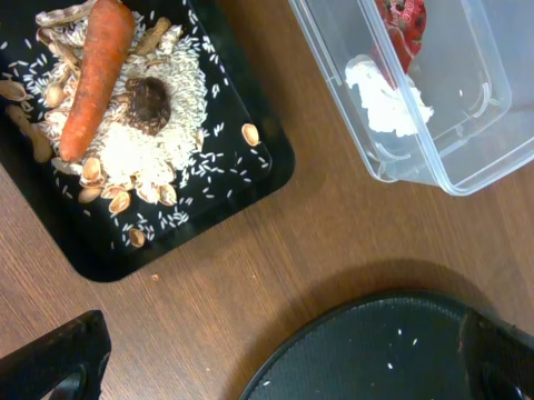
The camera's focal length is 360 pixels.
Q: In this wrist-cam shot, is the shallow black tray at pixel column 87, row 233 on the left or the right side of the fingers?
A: left
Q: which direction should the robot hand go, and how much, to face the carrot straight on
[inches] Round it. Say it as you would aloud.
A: five inches to the left / three inches up
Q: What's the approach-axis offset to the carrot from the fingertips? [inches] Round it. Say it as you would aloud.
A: nine inches
